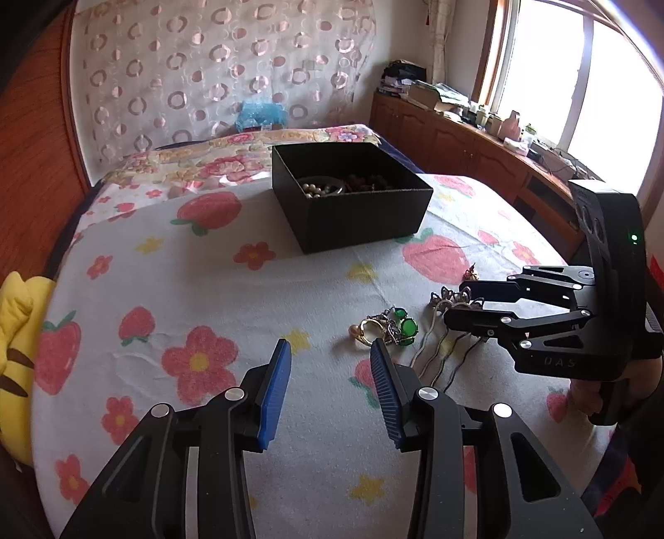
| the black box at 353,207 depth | 197mm |
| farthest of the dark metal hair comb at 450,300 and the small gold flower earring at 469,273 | the small gold flower earring |
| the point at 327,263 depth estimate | 216mm |
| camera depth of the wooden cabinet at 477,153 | 1163mm |
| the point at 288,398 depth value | 139mm |
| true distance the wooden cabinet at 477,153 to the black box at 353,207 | 1440mm |
